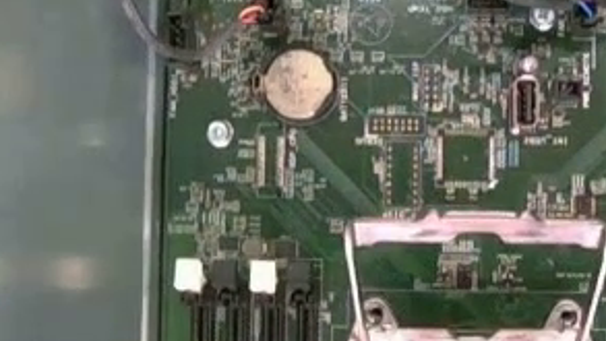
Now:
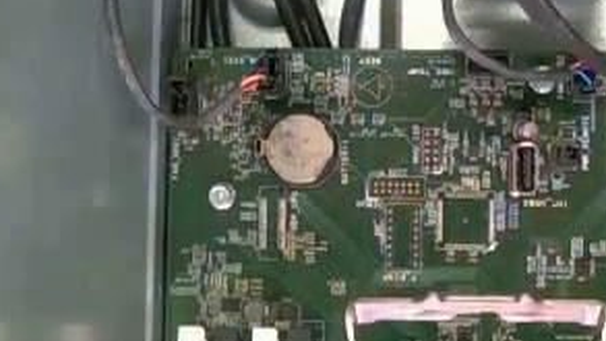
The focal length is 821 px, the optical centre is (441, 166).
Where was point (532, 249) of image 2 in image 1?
[533, 186]
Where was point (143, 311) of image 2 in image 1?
[140, 249]
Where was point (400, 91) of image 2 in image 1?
[399, 29]
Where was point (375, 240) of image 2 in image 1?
[374, 178]
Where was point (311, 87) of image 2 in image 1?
[310, 24]
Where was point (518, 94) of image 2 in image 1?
[518, 31]
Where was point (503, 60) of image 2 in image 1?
out of view
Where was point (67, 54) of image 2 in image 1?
out of view
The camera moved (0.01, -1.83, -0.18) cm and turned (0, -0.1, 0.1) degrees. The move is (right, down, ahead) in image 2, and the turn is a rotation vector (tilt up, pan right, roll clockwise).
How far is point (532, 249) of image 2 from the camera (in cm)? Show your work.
Same point in image 1: (533, 186)
Lens distortion: small
With the camera's turn undone = (533, 186) rotated by (0, 0.1, -0.1) degrees = (534, 186)
Shift in y = 186 - 249 = -63 px
Pixels from centre = 186 - 166 = 20 px
Depth = (focal length * move down - pixels from centre * move ahead) / shift = (821 * (-1.83) - 20 * (-0.18)) / (-63) = (-1502.43 - (-3.6)) / (-63) = -1498.83 / (-63) = 23.8 cm
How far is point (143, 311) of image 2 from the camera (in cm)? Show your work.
Same point in image 1: (140, 249)
Lens distortion: small
With the camera's turn undone = (140, 249) rotated by (0, 0.1, -0.1) degrees = (142, 249)
Shift in y = 249 - 311 = -62 px
Pixels from centre = 249 - 166 = 83 px
Depth = (focal length * move down - pixels from centre * move ahead) / shift = (821 * (-1.83) - 83 * (-0.18)) / (-62) = (-1502.43 - (-14.94)) / (-62) = -1487.49 / (-62) = 24.0 cm
